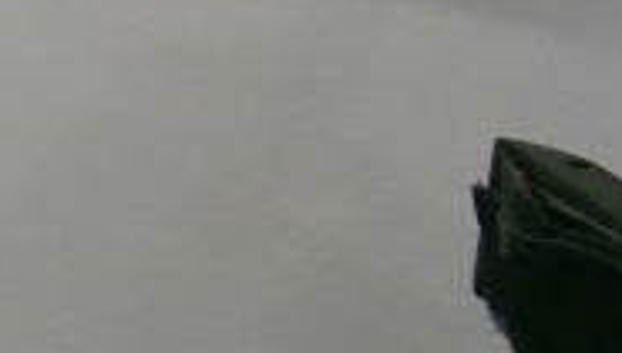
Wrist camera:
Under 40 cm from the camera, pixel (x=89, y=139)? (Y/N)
Y
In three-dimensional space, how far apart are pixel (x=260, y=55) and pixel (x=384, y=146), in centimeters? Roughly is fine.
5 cm
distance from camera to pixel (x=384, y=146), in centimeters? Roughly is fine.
20 cm
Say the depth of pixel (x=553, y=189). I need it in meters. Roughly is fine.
0.09 m
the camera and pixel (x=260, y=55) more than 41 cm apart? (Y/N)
N
